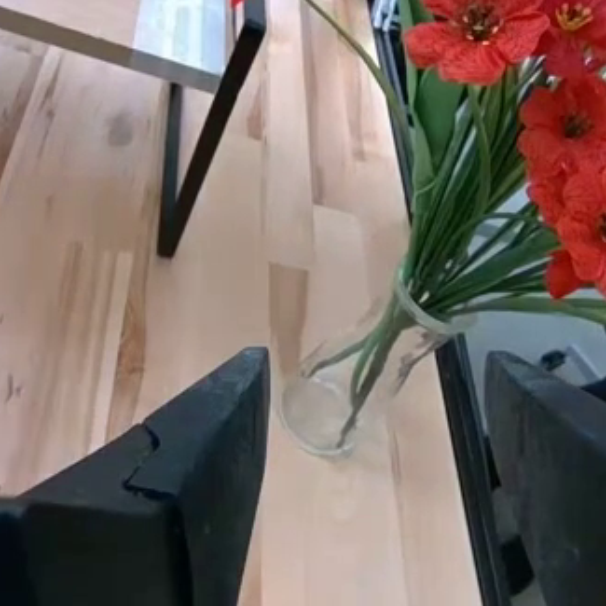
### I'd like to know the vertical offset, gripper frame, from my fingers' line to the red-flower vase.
down: 13.0 cm

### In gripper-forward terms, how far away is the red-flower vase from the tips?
21.5 cm

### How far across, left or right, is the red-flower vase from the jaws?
left: 0.6 cm

